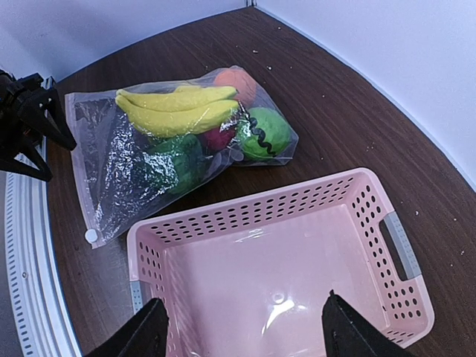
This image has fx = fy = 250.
Were the food at (x=263, y=135) swapped with the yellow banana at (x=161, y=124), would the food at (x=263, y=135) move toward the left side of the frame? Yes
Once the picture is given a quarter turn to the right, is the food at (x=263, y=135) positioned higher or lower than the yellow banana at (x=161, y=124)? Lower
